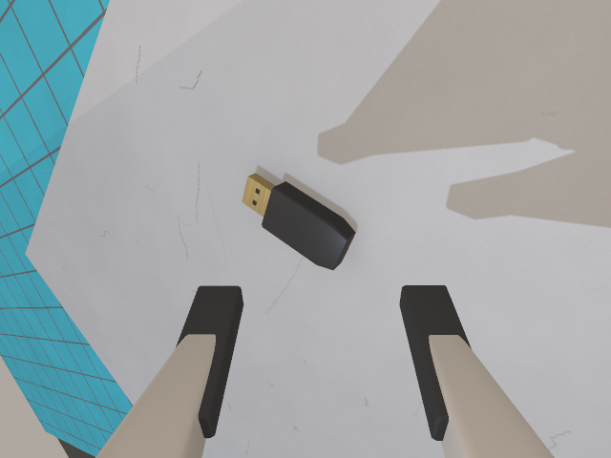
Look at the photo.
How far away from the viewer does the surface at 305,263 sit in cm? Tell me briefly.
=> Around 15.3 centimeters.
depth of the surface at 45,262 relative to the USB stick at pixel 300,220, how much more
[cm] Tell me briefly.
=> Approximately 16.5 centimeters.
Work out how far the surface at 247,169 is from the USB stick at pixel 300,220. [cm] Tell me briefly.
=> Estimated: 3.2 centimeters.
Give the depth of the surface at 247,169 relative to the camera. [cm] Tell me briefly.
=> The camera is 15.1 centimeters from the surface at 247,169.
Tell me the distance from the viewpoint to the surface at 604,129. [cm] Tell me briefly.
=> Estimated at 8.8 centimeters.
